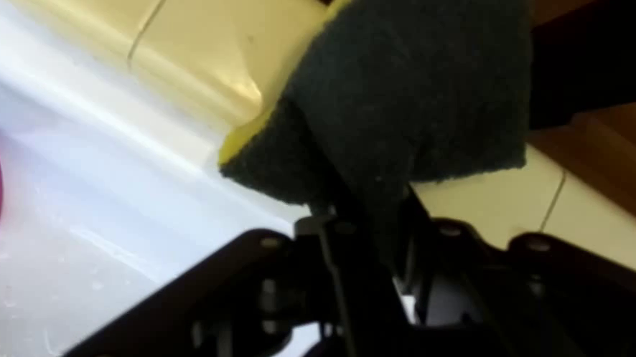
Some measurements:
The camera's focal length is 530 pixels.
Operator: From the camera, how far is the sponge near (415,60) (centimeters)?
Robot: 12.7
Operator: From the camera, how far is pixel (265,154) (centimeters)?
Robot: 14.5
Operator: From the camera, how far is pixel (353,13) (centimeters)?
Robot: 12.0
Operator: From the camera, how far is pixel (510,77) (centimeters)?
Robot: 13.2
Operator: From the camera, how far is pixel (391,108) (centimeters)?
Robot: 13.2
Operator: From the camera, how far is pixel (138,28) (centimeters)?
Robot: 16.0
